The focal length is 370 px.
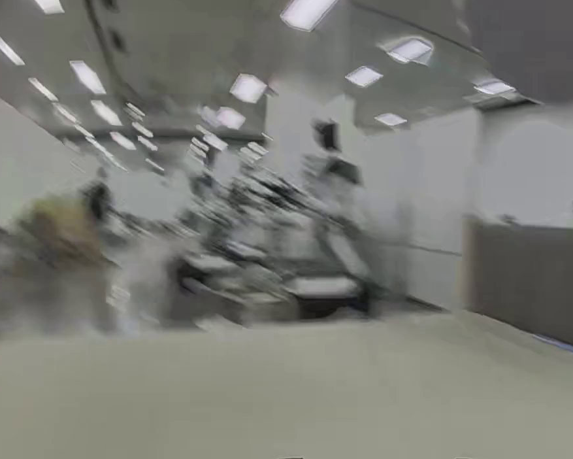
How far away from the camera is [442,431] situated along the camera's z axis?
46.8cm

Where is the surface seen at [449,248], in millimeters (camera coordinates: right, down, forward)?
(1378, 137, 2958)

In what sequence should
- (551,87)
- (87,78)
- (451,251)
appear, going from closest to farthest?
(551,87)
(451,251)
(87,78)

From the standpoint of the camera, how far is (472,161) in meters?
2.699

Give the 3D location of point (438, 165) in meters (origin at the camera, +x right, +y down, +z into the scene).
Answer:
(1.328, -0.618, 3.132)

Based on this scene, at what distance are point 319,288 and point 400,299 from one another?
54.16 inches

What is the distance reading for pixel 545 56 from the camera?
43.97 inches

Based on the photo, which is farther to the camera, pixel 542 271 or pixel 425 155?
pixel 425 155

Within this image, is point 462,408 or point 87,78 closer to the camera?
point 462,408

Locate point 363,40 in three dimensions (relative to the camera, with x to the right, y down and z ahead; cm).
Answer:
(149.4, -434.6, 777.3)

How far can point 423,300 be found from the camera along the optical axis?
3.306m

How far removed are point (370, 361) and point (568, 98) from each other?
1.251 meters

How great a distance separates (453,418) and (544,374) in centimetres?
33.4

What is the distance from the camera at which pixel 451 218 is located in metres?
2.940

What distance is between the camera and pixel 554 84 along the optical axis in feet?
3.713

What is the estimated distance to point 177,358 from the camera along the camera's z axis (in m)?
0.820

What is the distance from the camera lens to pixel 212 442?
473 millimetres

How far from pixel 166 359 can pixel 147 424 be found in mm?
297

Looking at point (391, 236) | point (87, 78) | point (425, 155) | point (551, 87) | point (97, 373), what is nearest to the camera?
point (97, 373)

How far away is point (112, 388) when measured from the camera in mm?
644

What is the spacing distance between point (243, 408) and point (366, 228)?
157.93 inches

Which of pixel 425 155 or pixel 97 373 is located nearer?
pixel 97 373

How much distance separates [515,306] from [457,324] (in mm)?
210
